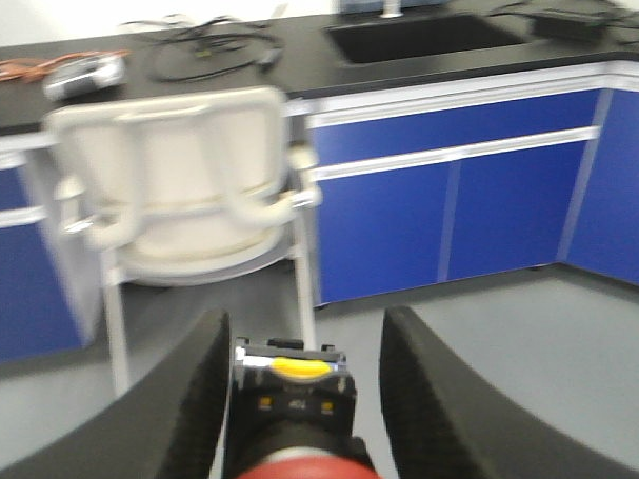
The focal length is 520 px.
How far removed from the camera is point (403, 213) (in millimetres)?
1462

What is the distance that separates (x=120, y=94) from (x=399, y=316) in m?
1.250

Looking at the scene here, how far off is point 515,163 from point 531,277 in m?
0.498

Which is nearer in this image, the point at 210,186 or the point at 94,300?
the point at 210,186

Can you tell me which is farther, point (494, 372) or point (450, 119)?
point (494, 372)

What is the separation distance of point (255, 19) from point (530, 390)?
1.428 m

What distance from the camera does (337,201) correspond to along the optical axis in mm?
1393

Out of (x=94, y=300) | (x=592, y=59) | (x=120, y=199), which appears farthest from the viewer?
(x=94, y=300)

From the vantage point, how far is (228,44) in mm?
1519

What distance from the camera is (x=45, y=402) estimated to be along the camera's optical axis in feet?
4.731

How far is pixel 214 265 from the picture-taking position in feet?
3.877

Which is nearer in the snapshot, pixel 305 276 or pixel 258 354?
pixel 258 354

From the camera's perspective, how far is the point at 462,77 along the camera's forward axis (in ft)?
4.062

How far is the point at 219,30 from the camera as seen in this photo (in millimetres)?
1656

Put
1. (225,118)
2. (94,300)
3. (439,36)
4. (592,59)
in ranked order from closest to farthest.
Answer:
(225,118) → (592,59) → (94,300) → (439,36)

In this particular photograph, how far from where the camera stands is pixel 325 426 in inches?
4.31

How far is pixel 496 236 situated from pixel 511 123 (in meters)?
0.370

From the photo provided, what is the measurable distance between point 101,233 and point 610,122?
131.0 centimetres

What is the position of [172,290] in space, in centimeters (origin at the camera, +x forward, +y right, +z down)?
(183.1, -51.7, 17.7)

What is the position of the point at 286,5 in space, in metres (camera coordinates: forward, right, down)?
(1.754, -0.112, -0.802)

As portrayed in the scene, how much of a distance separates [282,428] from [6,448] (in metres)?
1.530

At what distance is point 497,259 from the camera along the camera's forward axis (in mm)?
1648

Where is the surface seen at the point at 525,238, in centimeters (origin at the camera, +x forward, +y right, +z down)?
(162.2, 63.1, -0.4)
